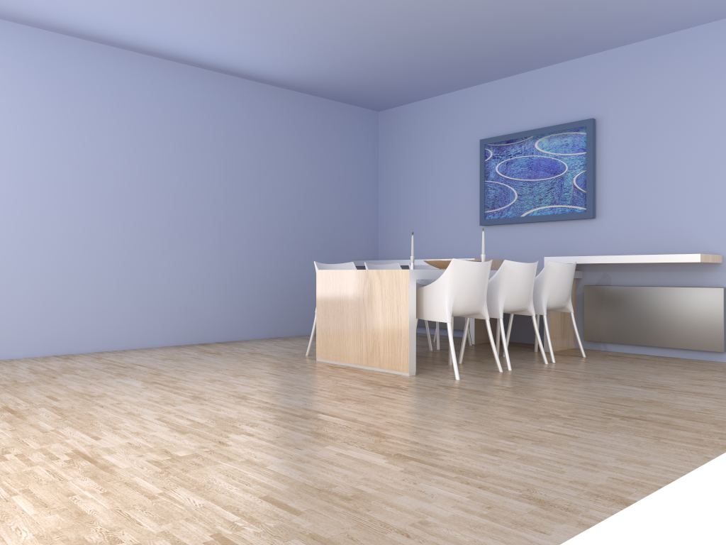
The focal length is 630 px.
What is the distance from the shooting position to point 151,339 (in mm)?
5820

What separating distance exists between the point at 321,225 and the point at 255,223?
886mm

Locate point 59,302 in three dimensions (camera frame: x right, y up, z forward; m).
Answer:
(-2.55, -0.25, 5.28)

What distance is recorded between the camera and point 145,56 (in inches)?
228

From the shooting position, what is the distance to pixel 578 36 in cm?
532

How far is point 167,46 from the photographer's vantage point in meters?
5.57

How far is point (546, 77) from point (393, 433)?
4555mm

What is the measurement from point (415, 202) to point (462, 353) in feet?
9.52

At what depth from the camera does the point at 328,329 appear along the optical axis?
15.9 feet

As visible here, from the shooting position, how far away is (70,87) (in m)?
5.34

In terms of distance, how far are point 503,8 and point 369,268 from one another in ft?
7.87

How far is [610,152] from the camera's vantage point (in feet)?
18.4

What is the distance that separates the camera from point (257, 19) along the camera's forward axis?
4.97 metres

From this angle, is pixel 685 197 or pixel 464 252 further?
pixel 464 252

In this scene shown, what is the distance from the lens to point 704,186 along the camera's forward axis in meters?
5.05

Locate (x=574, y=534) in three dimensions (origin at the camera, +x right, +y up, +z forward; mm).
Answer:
(562, -694, 1671)

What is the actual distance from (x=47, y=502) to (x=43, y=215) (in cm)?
389

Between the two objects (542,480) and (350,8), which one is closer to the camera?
(542,480)

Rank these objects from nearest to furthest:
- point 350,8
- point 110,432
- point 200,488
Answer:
point 200,488 → point 110,432 → point 350,8

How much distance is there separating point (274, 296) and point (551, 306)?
9.80ft

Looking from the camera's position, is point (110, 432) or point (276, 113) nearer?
point (110, 432)

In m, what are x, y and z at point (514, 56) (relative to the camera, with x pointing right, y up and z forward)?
(1.40, 1.99, 5.81)

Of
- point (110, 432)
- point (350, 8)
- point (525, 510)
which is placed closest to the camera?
point (525, 510)
